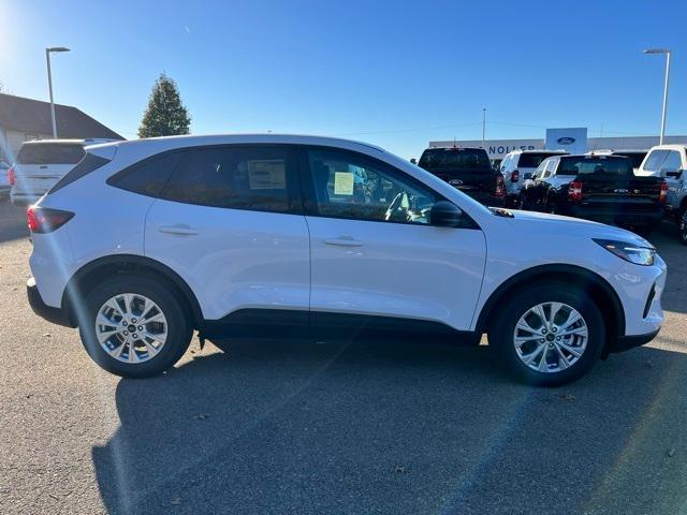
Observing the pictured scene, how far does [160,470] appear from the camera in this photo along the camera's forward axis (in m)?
3.02

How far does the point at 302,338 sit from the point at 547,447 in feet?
5.94

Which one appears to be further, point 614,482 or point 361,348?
point 361,348

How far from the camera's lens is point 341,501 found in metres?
2.75

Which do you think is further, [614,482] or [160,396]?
[160,396]

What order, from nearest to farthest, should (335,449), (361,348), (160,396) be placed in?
(335,449)
(160,396)
(361,348)

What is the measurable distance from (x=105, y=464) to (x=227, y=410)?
2.79 feet

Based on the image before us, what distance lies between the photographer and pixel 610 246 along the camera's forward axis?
399cm

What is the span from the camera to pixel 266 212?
401cm

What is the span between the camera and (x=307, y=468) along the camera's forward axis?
3.05m

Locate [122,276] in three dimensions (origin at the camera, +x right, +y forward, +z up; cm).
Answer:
(-162, 411, -14)

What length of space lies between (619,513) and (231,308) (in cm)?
269

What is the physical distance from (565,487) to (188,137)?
3394 mm

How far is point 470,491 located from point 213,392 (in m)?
1.99

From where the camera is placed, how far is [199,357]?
4715mm

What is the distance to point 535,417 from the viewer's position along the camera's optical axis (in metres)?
3.64

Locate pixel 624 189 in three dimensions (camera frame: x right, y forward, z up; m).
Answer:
(5.16, 10.25, 1.25)

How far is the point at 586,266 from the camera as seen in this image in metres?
3.92

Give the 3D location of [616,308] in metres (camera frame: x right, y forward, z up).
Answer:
(1.95, 3.99, -0.36)

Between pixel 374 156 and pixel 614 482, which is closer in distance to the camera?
pixel 614 482

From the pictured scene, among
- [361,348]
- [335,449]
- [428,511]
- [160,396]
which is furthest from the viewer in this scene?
[361,348]

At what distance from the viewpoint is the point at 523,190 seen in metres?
15.4

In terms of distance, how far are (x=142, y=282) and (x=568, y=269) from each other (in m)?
3.06
